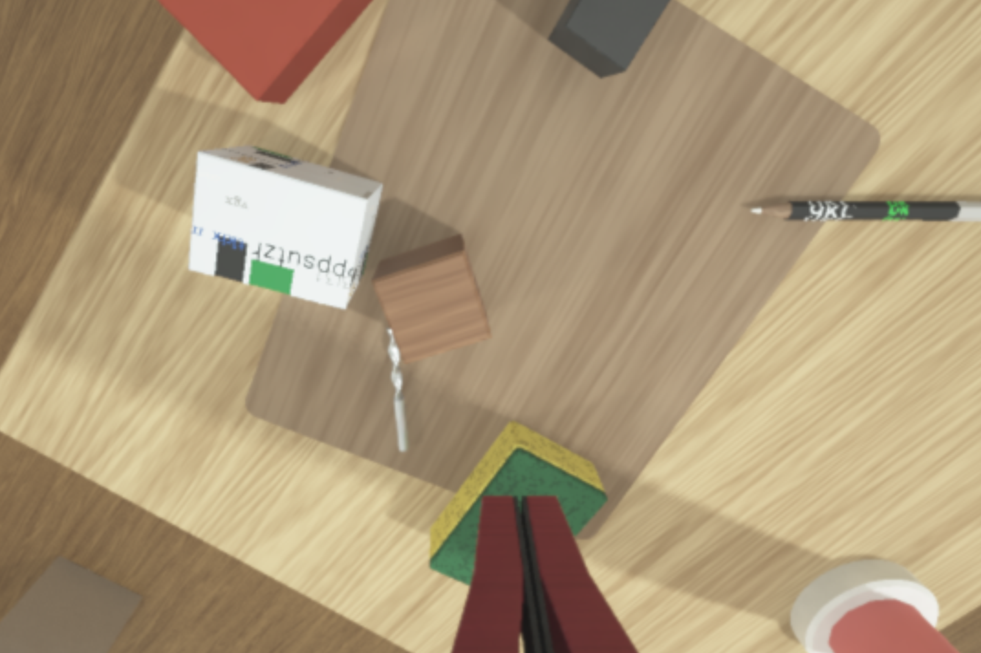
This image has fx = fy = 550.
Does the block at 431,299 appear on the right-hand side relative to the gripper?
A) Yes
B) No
B
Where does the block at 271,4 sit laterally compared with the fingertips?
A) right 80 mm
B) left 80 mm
B
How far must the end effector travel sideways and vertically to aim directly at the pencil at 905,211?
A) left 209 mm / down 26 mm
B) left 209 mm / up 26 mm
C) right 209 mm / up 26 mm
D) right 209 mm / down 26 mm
C
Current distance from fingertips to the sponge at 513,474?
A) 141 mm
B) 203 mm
B
